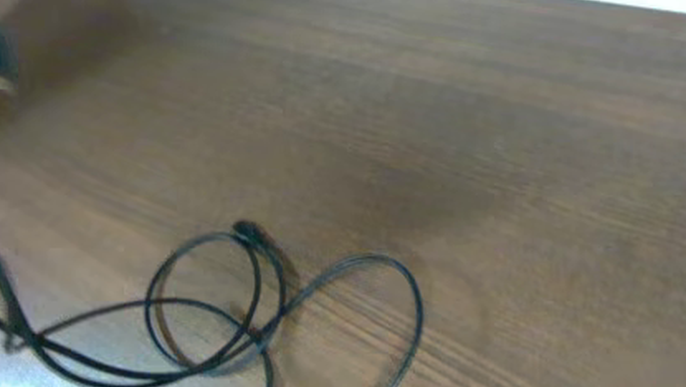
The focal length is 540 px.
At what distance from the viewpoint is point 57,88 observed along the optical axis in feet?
2.639

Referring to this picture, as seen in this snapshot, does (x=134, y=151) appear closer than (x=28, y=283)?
No

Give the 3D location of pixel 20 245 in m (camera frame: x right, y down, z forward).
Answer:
(-0.377, 0.062, 0.654)

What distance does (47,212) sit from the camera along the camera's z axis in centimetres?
66.9

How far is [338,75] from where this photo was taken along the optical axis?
0.623m

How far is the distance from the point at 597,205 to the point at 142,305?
1.438 feet

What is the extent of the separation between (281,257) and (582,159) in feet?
0.951

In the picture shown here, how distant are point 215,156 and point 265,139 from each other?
6.1 centimetres

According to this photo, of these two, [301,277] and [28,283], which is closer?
[301,277]

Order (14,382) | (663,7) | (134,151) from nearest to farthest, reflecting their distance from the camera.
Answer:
1. (663,7)
2. (14,382)
3. (134,151)

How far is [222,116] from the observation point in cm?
65.3

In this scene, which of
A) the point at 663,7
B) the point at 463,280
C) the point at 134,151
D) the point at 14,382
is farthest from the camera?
the point at 134,151

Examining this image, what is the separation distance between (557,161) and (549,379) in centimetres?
19.4

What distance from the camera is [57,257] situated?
623mm

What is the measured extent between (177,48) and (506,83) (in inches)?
17.87

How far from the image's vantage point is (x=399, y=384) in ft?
1.357

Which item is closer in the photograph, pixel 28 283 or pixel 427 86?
pixel 427 86

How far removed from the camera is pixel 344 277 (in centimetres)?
48.2

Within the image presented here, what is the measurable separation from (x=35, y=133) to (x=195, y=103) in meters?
0.252

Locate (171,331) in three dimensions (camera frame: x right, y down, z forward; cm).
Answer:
(-16.3, 13.2, 51.6)

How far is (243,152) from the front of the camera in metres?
0.608

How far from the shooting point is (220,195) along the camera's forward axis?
0.586 metres

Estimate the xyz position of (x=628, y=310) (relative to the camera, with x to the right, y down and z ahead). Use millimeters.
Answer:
(215, 87, 382)
